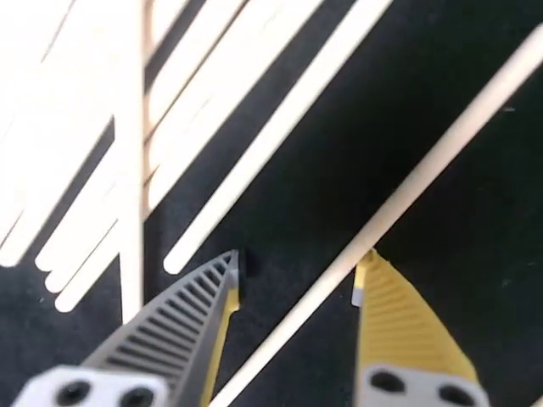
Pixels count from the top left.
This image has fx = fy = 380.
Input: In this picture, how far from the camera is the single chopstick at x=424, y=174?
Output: Approx. 5 inches
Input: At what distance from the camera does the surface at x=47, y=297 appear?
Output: Approx. 6 inches
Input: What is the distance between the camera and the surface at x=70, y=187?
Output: Approx. 5 inches
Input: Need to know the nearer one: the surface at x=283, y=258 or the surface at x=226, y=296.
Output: The surface at x=226, y=296
